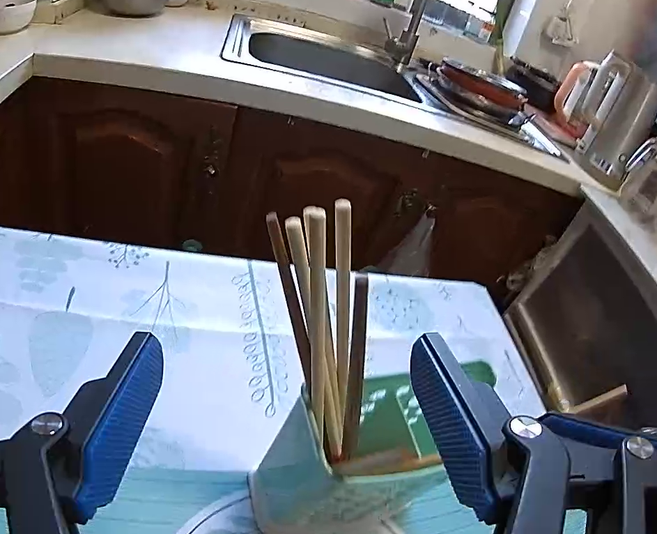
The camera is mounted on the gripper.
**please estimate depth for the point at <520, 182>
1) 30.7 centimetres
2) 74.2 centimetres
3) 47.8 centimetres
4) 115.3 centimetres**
2

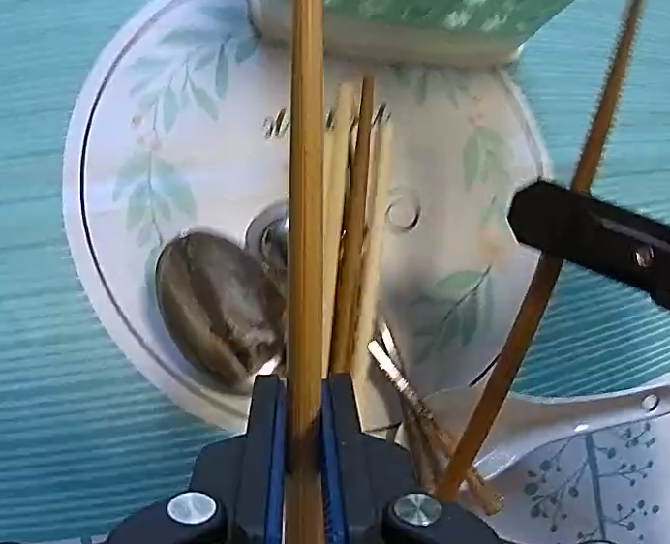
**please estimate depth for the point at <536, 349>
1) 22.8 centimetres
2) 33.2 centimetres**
1

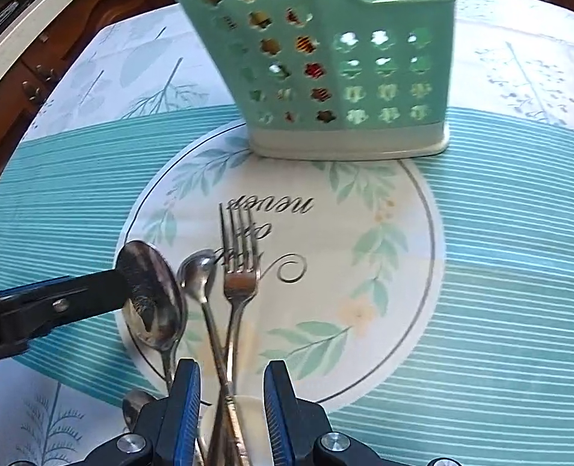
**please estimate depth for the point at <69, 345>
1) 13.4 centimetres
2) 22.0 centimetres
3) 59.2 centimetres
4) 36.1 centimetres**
2

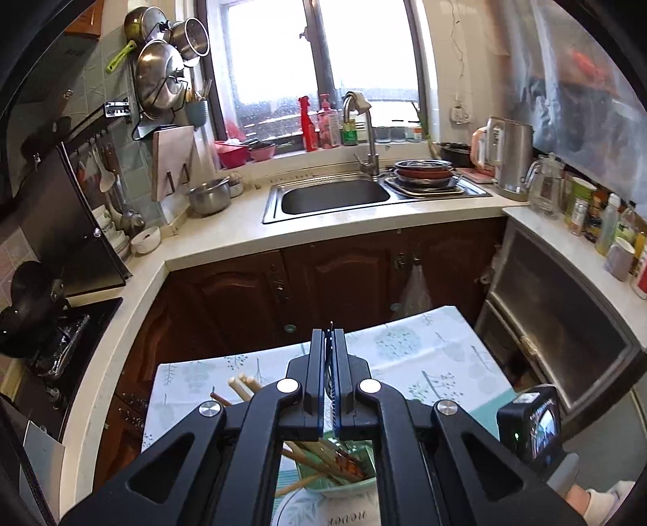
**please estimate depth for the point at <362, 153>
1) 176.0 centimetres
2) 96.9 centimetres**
2

